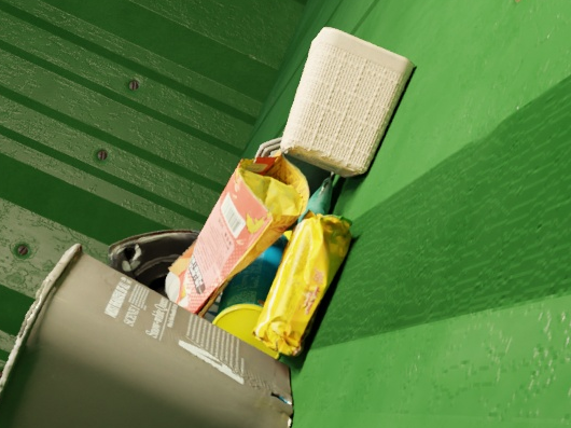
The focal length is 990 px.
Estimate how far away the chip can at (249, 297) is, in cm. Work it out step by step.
Edge pixels: (282, 237), (275, 358)
Real span parallel to the image plane ≈ 12.5 cm
Apparent span = √((282 - 275)² + (358 - 237)²) = 121 px
Distance = focal length × real span / apparent span = 990 × 12.5 / 121 = 102.3 cm
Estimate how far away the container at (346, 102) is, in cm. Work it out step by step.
Edge pixels: (368, 41), (316, 167)
Real span parallel to the image plane ≈ 12.7 cm
Apparent span = √((368 - 316)² + (167 - 41)²) = 136 px
Distance = focal length × real span / apparent span = 990 × 12.7 / 136 = 92.4 cm
